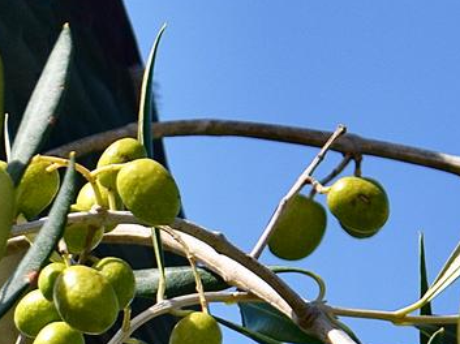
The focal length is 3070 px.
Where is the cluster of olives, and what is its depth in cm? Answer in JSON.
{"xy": [343, 207], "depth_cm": 101.0}
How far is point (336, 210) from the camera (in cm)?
101.1
